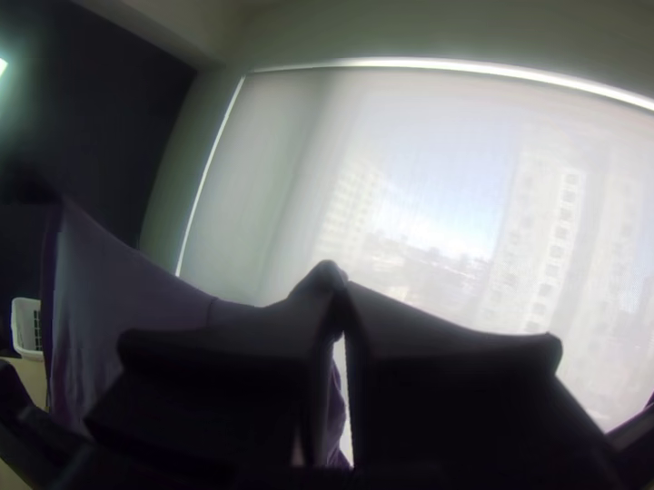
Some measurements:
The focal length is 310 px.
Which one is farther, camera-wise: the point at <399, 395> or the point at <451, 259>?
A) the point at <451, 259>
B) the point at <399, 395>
A
